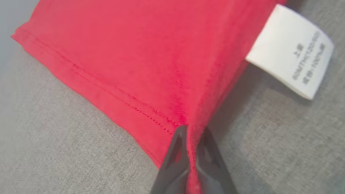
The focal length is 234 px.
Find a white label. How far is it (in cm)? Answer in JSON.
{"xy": [289, 51], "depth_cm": 9.4}
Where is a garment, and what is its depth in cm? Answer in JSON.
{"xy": [158, 19], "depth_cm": 15.5}
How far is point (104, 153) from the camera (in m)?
0.14
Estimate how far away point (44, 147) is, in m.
0.17
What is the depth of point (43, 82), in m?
0.20
